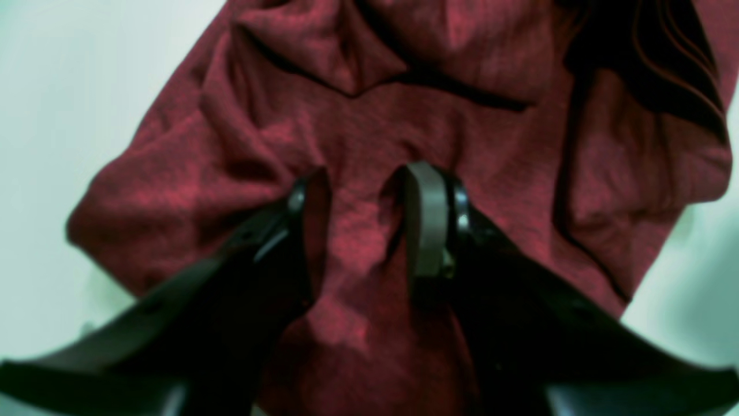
Prompt: Give the depth of pixel (x=462, y=106) relative to the camera.
Response: 11.4 cm

Prompt: Give the depth of pixel (x=357, y=163) relative to the camera.
Response: 11.5 cm

Prompt: Give the depth of pixel (x=384, y=152) relative to the camera.
Response: 11.5 cm

Prompt: Give the depth of pixel (x=377, y=138) relative to the camera.
Response: 11.5 cm

Prompt: Give the depth of pixel (x=18, y=341) relative to the camera.
Response: 11.4 cm

